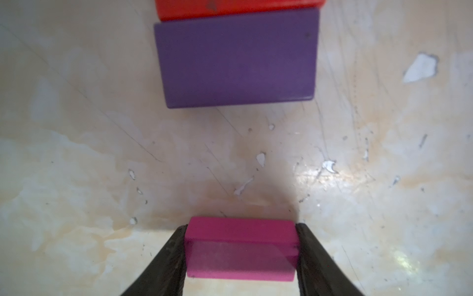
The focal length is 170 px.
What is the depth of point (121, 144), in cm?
9.0
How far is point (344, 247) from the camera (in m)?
0.102
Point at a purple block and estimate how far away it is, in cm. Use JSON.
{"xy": [239, 59], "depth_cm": 6.2}
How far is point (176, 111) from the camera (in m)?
0.083
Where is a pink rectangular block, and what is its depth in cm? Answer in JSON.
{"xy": [234, 249], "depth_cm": 8.2}
